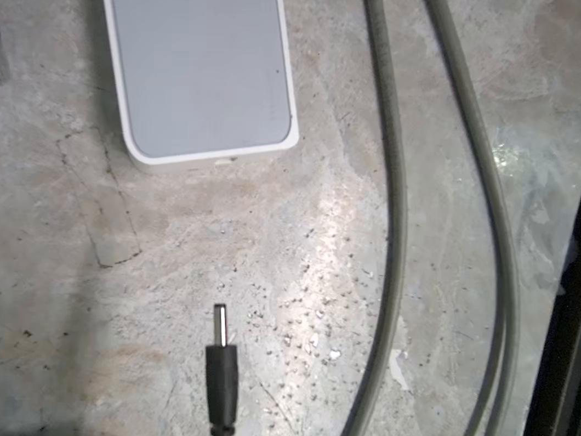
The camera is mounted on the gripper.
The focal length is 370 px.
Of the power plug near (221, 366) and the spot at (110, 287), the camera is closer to the power plug near (221, 366).
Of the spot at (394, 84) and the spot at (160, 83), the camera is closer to the spot at (160, 83).
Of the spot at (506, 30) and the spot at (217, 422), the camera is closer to the spot at (217, 422).
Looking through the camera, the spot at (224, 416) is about 8.3 cm away.
